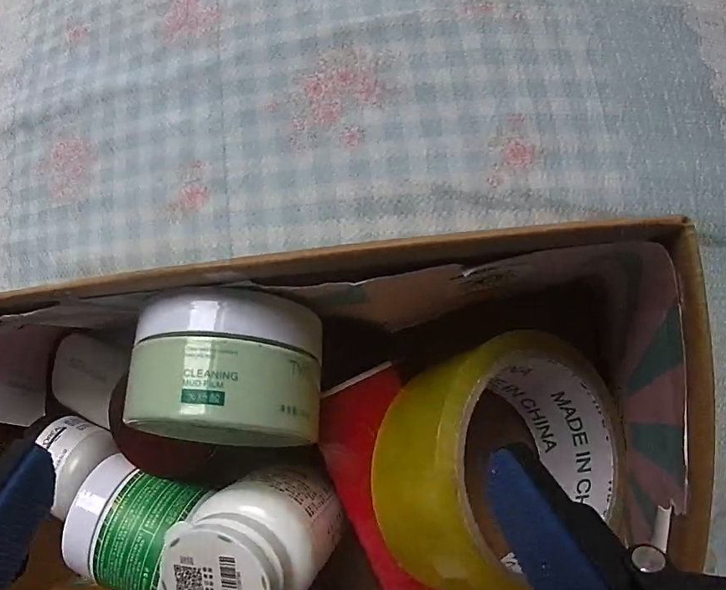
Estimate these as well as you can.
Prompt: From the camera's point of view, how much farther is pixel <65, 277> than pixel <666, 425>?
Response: 125 millimetres

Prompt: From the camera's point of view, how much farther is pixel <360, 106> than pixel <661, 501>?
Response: 100 millimetres

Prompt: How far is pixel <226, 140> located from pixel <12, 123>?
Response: 178 millimetres

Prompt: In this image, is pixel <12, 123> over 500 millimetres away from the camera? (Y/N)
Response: N

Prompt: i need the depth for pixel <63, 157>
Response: 270 millimetres

